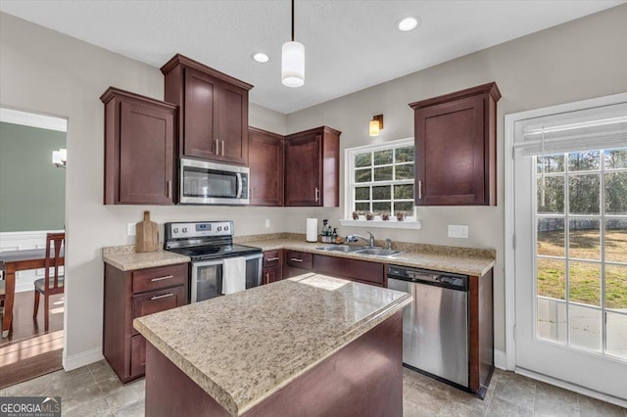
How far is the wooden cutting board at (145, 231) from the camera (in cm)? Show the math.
Opposite edges: (146, 210), (146, 252)
True size ≈ 40.1 cm
Size in pixels = 252 - 210 = 42 px
Focal length ≈ 290 px
Distance = focal length × true size / size in pixels = 290 × 40.1 / 42 = 276.9 cm
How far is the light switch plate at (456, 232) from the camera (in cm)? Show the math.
Opposite edges: (447, 231), (468, 231)
True size ≈ 20.0 cm
Size in pixels = 468 - 447 = 21 px
Distance = focal length × true size / size in pixels = 290 × 20.0 / 21 = 276.2 cm
